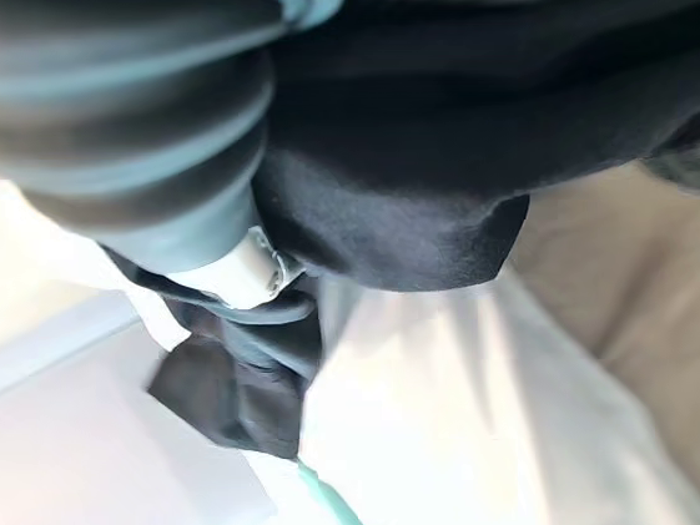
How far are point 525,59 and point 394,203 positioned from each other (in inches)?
1.84

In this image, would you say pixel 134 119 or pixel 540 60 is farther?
pixel 540 60

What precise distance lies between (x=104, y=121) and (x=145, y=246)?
1.59 inches

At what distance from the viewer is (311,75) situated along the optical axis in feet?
0.323

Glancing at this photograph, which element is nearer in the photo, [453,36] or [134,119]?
[134,119]

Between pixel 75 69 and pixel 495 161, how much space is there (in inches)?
3.44

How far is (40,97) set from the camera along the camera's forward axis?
63 millimetres

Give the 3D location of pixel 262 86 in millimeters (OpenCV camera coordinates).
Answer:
(-18, -37, 80)

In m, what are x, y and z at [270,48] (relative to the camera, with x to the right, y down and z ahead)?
(-0.020, -0.053, 0.094)

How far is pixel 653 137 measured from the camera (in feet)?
0.310

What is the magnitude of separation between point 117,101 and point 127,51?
11mm

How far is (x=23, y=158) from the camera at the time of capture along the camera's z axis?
0.070 metres

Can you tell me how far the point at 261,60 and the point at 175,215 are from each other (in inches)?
1.57

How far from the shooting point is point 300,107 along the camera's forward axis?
99mm

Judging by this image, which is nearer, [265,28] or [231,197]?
[265,28]

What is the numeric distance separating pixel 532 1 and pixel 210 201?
0.091 metres

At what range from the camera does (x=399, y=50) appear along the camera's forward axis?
93 mm

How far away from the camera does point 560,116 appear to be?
0.313 feet

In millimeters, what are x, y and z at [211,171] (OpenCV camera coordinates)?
(-32, -21, 87)

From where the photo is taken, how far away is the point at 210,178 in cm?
8.8

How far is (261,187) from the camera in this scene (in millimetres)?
109
